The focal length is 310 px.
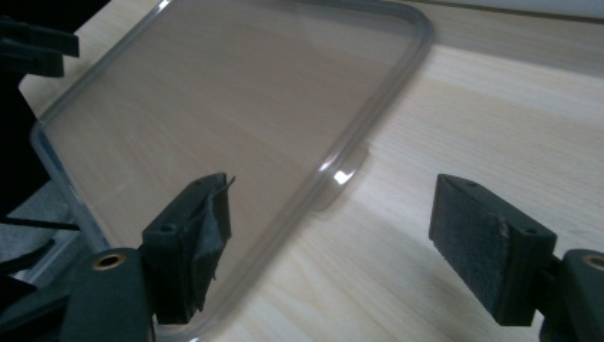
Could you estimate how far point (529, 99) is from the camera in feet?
0.47

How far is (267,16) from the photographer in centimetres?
26.0

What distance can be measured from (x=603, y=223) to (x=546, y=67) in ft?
0.25

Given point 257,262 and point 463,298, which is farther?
point 257,262

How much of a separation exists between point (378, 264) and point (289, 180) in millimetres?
66

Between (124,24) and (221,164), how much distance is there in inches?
11.57

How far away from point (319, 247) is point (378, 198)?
0.120 feet

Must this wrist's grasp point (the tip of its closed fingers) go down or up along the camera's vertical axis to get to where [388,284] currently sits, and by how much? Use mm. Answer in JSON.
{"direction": "down", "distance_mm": 42}

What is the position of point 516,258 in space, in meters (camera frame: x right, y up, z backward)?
(0.045, -0.018, -0.064)

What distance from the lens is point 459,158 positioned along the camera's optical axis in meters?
0.14

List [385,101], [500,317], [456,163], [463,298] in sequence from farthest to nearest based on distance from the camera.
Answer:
[385,101] → [456,163] → [463,298] → [500,317]

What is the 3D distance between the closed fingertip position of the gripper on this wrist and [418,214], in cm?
5.3

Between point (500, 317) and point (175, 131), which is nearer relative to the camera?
point (500, 317)

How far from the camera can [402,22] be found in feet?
0.65

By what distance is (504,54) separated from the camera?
159 mm

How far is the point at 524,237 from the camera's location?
62mm

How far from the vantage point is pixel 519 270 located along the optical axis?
0.07 metres

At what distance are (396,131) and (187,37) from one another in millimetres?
235

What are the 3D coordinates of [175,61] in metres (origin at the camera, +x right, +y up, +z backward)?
(-0.115, 0.100, -0.284)

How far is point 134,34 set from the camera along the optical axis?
34.8 cm

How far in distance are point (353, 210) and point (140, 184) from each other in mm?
160

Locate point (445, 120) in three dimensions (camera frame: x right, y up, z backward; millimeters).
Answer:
(72, 25, -155)

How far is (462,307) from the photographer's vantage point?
117mm

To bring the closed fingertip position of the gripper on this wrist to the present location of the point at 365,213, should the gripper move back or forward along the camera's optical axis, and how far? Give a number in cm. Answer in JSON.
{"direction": "forward", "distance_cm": 3.7}

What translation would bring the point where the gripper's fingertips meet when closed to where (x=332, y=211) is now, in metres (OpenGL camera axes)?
(0.007, -0.014, -0.044)

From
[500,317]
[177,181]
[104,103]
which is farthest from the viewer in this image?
[104,103]

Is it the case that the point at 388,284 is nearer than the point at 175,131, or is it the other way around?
the point at 388,284
